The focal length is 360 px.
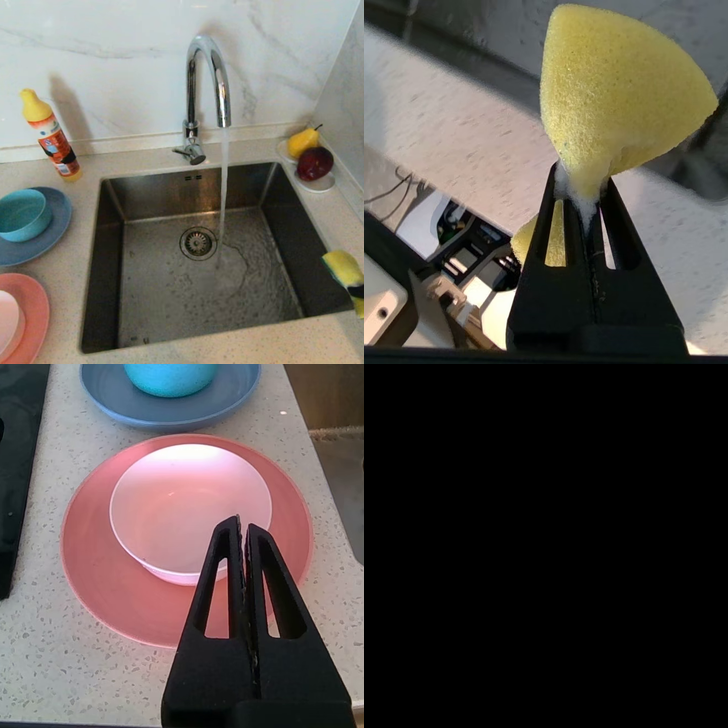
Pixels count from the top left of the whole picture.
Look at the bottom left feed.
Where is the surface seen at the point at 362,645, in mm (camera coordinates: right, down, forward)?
(129, 71, 247)

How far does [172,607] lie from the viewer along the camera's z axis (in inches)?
9.87

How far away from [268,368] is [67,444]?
0.247m

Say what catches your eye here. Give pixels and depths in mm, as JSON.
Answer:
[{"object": "pink dish", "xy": [189, 504], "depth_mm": 286}]

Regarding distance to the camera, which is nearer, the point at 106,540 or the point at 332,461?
the point at 106,540

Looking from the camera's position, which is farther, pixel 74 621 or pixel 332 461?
pixel 332 461

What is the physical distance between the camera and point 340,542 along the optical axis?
0.951 ft

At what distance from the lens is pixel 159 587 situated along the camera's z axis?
0.257 meters

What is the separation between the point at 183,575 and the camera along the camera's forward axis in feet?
0.759

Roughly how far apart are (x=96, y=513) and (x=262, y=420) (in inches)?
7.87

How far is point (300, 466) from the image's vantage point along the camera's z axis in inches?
13.07

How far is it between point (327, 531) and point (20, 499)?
259 millimetres

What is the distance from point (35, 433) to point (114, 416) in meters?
0.078

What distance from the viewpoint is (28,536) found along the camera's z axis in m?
0.291

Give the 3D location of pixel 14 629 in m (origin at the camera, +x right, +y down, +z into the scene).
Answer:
(-0.117, 0.059, 0.258)

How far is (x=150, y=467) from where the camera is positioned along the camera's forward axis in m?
0.272

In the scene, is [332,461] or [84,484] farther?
[332,461]

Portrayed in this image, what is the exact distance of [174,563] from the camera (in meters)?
0.269
